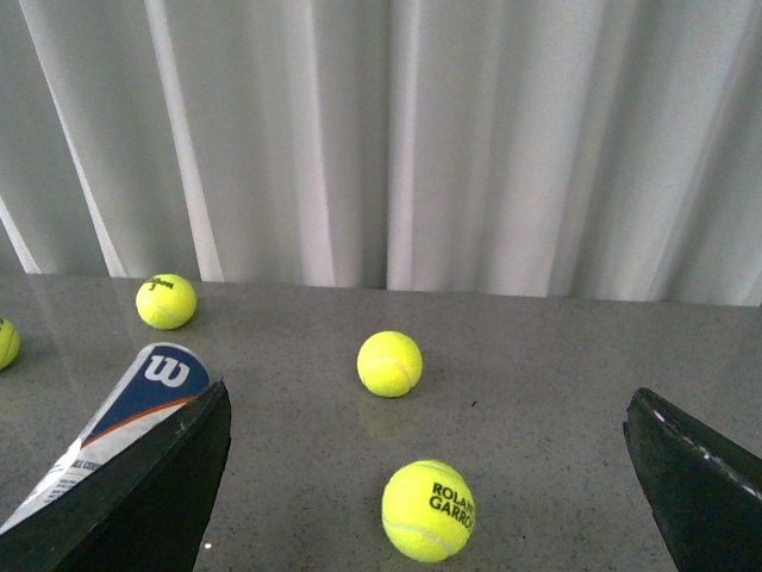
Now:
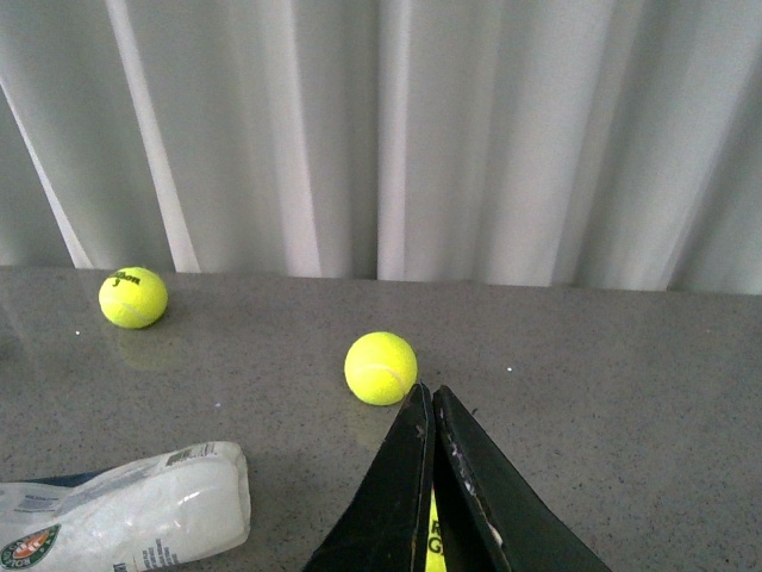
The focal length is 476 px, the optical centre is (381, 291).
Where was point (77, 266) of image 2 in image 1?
[113, 275]
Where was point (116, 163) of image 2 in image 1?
[151, 182]
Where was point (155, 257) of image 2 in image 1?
[183, 268]
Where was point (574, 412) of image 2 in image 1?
[565, 406]
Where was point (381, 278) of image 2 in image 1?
[390, 288]
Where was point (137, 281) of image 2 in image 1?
[171, 286]
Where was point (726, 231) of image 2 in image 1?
[710, 246]
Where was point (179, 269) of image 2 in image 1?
[205, 279]
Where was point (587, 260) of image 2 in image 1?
[581, 272]
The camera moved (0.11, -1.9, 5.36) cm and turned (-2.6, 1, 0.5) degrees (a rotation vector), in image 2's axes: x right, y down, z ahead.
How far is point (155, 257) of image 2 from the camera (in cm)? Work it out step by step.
Match in image 1: (183, 268)
Lens distortion: small
Corrected for the turn = (183, 268) rotated by (2.6, -1, -0.5) degrees = (172, 248)
Shift in x = 172 - 155 = 17 px
Pixels from centre = 172 - 381 = -209 px
Depth = (focal length * move right - pixels from centre * move ahead) / shift = (476 * 0.11 - (-209) * 5.36) / 17 = (52.36 - (-1120.24)) / 17 = 1172.6 / 17 = 69.0 cm
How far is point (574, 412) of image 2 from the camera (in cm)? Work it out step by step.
Match in image 1: (565, 406)
Lens distortion: small
Corrected for the turn = (565, 406) rotated by (2.6, -1, -0.5) degrees = (555, 381)
Shift in y = 381 - 412 = -31 px
Pixels from centre = 381 - 291 = 90 px
Depth = (focal length * move down - pixels from centre * move ahead) / shift = (476 * (-1.9) - 90 * 5.36) / (-31) = (-904.4 - 482.4) / (-31) = -1386.8 / (-31) = 44.7 cm
